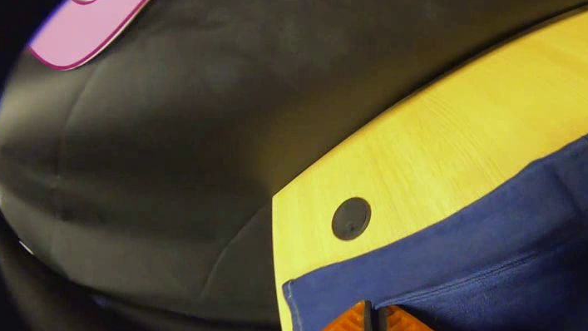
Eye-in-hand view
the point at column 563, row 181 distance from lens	108 mm
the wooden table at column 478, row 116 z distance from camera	214 mm
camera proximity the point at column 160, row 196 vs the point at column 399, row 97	the point at column 399, row 97
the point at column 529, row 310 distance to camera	85 mm
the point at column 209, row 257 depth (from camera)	483 mm
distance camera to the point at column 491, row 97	213 mm
